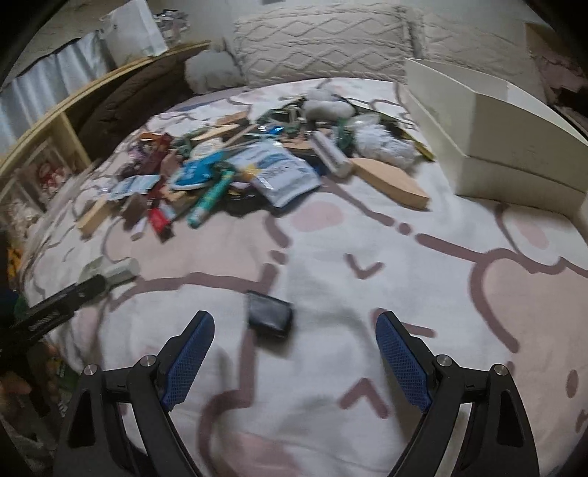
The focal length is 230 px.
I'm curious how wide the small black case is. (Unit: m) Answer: 0.03m
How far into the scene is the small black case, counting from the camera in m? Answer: 0.13m
